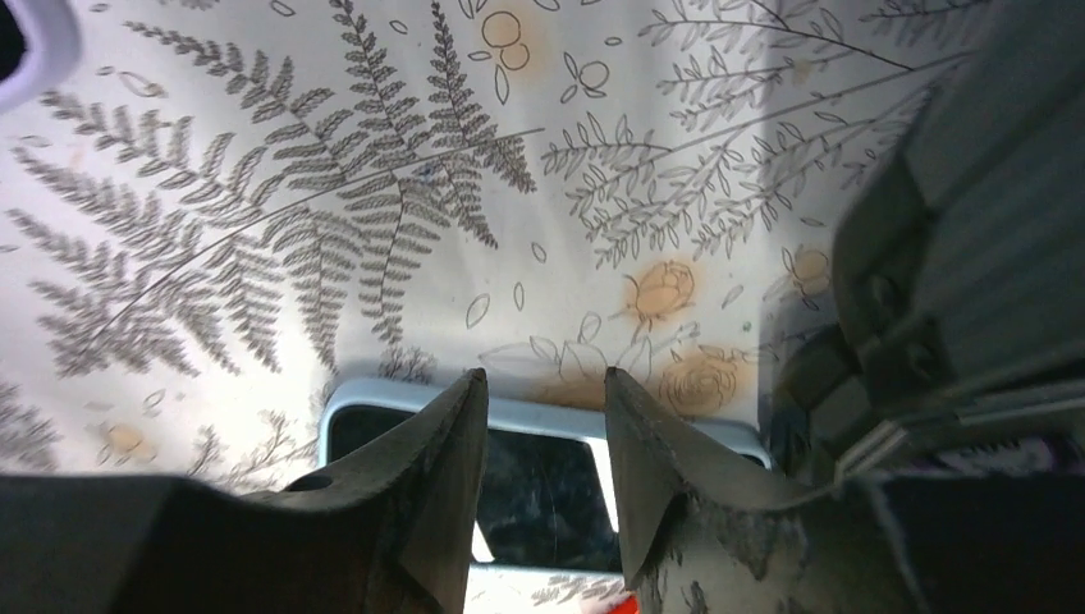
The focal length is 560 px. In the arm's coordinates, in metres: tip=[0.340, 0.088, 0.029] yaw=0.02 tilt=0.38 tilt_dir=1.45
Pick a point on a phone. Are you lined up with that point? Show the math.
Phone: pixel (548, 508)
Spot straight below the gripper: (541, 333)
Gap right in the picture ≈ 0.001 m
Gap up in the picture ≈ -0.065 m
Picture right, in the arm's axes = (cos(yaw), sin(yaw)) = (cos(0.02), sin(0.02)) = (1.000, 0.020)
Picture up, in the arm's axes = (-sin(yaw), cos(yaw)) = (-0.020, 1.000)
Move = gap right × picture right + gap up × picture up = 0.001 × (1.000, 0.020) + (-0.065) × (-0.020, 1.000) = (0.002, -0.065) m
Goal = tip + move = (0.340, 0.088) + (0.002, -0.065) = (0.342, 0.023) m
Length of the move = √(0.002² + (-0.065)²) = 0.065 m
Lined up (within 0.02 m)? 0.065 ≥ 0.02, so no
